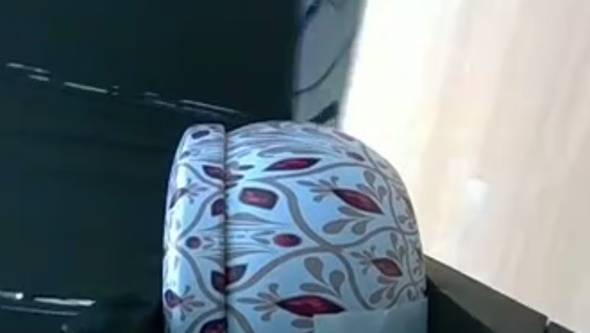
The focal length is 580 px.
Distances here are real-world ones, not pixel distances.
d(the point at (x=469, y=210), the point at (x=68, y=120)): 93 cm
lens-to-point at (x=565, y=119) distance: 17 cm
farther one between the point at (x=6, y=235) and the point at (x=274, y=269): the point at (x=6, y=235)
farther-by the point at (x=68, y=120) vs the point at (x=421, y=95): 77 cm
